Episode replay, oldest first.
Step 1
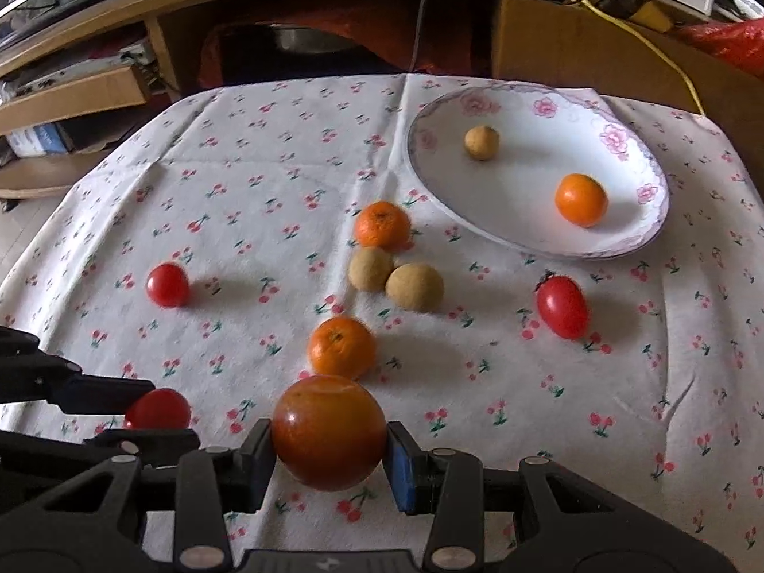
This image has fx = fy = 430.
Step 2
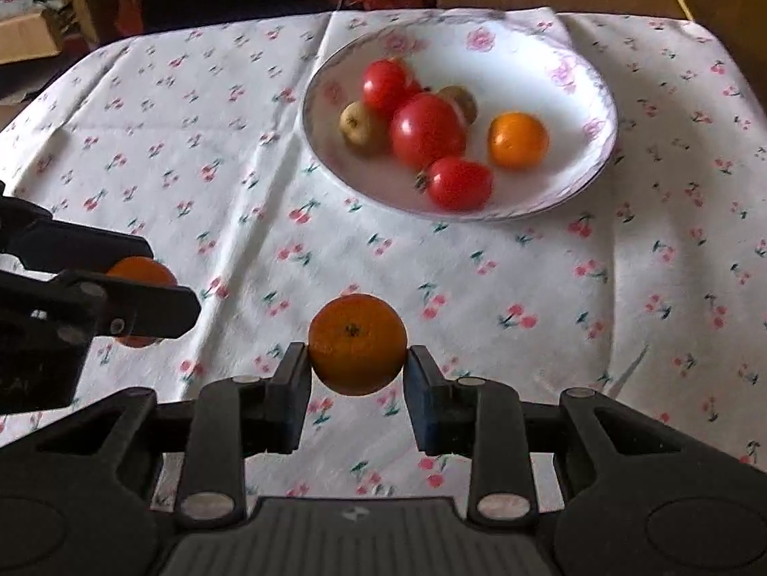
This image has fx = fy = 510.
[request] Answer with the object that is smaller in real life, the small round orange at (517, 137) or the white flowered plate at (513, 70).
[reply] small round orange
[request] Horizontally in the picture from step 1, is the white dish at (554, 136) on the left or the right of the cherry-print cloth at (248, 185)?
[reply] right
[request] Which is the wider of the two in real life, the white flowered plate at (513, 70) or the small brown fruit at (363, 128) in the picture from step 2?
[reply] white flowered plate
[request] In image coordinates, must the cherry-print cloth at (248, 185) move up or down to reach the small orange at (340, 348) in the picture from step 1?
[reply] down
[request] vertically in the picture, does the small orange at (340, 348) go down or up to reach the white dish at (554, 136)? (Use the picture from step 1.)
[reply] up
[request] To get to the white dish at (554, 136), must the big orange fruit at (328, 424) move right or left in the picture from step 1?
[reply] right
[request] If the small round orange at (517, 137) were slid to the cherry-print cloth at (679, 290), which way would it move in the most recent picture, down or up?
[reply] down
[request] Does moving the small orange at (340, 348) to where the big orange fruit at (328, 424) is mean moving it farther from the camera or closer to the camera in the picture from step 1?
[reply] closer
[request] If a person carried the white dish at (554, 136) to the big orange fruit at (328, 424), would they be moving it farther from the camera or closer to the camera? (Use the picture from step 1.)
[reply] closer
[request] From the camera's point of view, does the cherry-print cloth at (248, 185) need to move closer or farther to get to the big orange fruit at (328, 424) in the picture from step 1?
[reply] closer
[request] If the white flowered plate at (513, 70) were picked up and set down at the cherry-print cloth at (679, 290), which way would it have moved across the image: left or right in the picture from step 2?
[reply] right
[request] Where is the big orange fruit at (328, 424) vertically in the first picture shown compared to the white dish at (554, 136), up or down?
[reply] down
